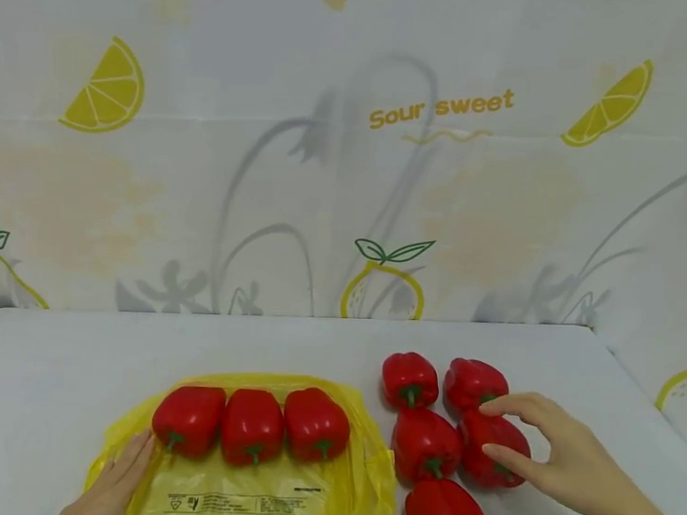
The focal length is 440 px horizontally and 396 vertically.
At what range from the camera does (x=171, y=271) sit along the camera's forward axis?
624mm

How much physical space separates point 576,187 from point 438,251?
197 millimetres

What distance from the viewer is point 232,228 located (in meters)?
0.594

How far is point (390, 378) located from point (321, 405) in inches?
4.18

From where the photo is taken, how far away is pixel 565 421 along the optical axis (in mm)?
414

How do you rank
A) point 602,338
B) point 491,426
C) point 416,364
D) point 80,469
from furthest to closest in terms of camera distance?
point 602,338
point 416,364
point 491,426
point 80,469

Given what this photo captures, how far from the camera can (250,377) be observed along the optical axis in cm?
52.7

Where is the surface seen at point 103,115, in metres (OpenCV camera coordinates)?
(-0.271, -0.179, 0.475)

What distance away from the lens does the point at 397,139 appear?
550mm

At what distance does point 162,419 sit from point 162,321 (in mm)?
219

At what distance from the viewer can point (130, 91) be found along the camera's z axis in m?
0.467

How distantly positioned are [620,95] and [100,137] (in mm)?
606

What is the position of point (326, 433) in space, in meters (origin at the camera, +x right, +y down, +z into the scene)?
(-0.019, 0.212, 0.474)

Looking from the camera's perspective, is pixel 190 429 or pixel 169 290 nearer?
pixel 190 429

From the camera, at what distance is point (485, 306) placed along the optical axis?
2.397ft

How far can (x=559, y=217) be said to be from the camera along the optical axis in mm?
644

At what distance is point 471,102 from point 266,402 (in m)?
0.448

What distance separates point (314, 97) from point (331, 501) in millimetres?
490

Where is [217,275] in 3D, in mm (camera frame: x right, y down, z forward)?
(-188, 30, 637)

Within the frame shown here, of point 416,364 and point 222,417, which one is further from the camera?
point 416,364

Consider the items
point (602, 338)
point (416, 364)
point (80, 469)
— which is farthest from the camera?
point (602, 338)

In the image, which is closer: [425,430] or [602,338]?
[425,430]

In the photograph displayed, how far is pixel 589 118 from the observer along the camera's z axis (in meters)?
0.558
